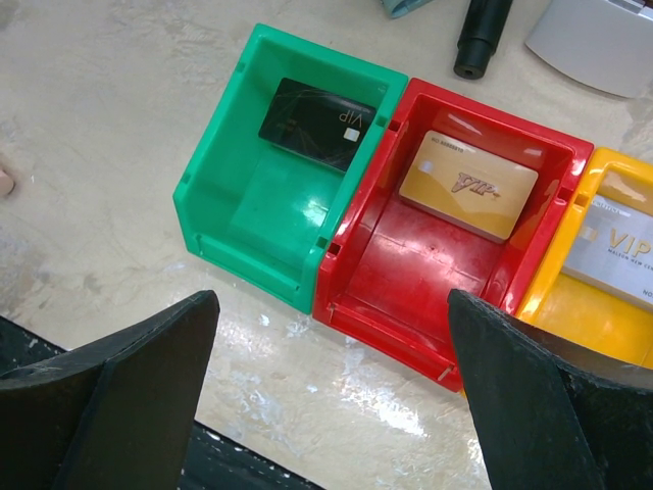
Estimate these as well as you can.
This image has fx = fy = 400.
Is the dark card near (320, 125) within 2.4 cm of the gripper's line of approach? no
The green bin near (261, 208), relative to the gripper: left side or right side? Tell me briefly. Left, that's it.
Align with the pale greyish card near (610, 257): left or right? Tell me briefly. Right!
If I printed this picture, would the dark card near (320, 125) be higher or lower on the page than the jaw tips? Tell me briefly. The dark card near (320, 125) is higher in the picture.
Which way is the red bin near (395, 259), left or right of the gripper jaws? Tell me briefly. That's right.
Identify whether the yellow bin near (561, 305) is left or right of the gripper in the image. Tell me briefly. I'm going with right.
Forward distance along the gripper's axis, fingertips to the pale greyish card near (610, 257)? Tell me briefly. Around 8.9 cm to go.
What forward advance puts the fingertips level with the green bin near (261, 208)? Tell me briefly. 17.6 cm more.
